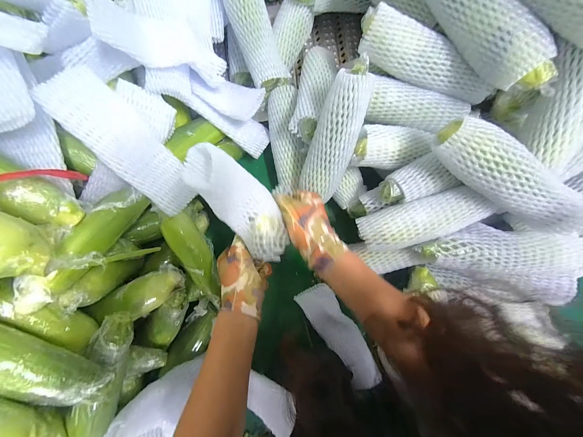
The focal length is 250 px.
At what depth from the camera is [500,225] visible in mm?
451

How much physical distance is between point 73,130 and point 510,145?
1.726ft

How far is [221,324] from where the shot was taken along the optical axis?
310 mm

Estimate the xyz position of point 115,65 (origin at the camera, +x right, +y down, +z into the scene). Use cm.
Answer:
(-25.9, -22.6, 36.9)

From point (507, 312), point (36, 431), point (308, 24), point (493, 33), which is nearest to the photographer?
point (36, 431)

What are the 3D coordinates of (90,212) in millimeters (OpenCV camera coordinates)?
(-256, -8, 318)

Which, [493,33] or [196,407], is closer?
[196,407]

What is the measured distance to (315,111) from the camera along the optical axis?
402 mm

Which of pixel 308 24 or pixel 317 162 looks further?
pixel 308 24

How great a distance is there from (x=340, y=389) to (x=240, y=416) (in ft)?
0.784

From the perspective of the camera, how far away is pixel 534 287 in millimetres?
409

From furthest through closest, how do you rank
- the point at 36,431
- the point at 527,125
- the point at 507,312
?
the point at 507,312
the point at 527,125
the point at 36,431

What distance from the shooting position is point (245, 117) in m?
0.437

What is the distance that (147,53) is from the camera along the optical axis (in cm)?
35.8

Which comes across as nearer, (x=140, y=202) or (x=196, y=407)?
(x=196, y=407)

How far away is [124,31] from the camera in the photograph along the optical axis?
1.089 feet

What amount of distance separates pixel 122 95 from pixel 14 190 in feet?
0.530

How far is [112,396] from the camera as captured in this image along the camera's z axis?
32.5cm

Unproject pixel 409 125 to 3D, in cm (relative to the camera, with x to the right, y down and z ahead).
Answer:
(19.3, -15.3, 41.1)

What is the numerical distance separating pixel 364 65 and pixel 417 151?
6.21 inches

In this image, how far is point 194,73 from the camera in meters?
0.438

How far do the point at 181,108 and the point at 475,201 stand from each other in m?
0.533

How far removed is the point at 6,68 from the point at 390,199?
19.48 inches
